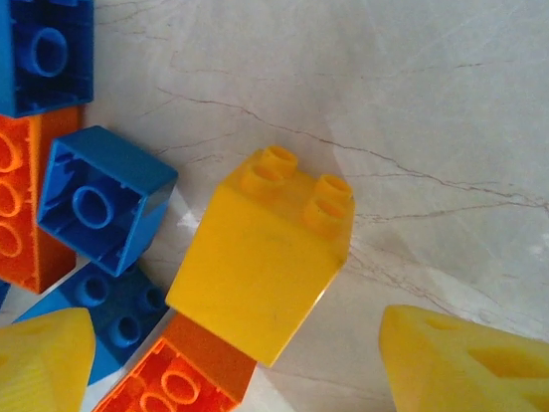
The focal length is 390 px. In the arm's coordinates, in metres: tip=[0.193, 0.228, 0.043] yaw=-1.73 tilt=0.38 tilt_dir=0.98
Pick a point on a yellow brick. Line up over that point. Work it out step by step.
Yellow brick: at (264, 253)
Where the gripper would land: (238, 320)
Error right in the image ≈ 0.007 m
Error up in the image ≈ 0.019 m
Image right, in the arm's axes = (cos(yaw), sin(yaw)) = (cos(-1.73), sin(-1.73)) = (-0.159, -0.987)
Image up, in the arm's axes = (-sin(yaw), cos(yaw)) = (0.987, -0.159)
Move = error right × image right + error up × image up = 0.007 × (-0.159, -0.987) + 0.019 × (0.987, -0.159) = (0.018, -0.010) m
Goal = tip + move = (0.193, 0.228) + (0.018, -0.010) = (0.211, 0.218) m
Distance to move = √(0.018² + (-0.010)²) = 0.021 m
Lined up to begin with (within 0.02 m)? 0.021 ≥ 0.02, so no
